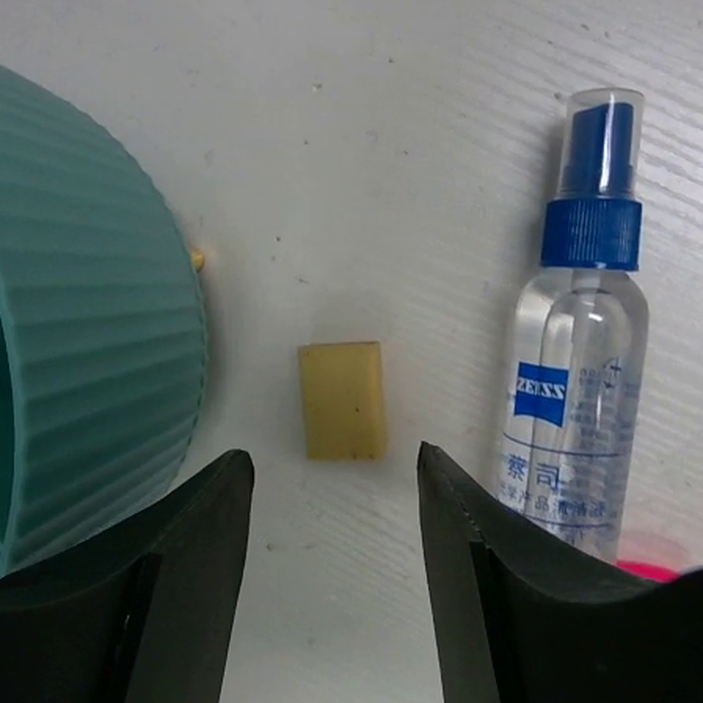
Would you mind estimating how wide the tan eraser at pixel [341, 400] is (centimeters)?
2.3 cm, roughly.
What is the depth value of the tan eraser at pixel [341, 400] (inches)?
Depth: 6.8 in.
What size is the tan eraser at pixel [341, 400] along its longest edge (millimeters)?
Maybe 34 mm.
